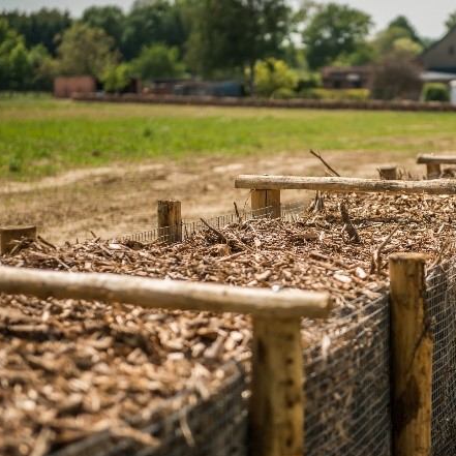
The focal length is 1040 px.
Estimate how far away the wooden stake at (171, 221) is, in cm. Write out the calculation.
Endpoints: (169, 200), (170, 242)
Actual size ~ 31.6 cm
Apparent size = sqrt((170 - 169)**2 + (242 - 200)**2) = 42 px
Depth = focal length * actual size / apparent size = 1040 * 31.6 / 42 = 782.5 cm
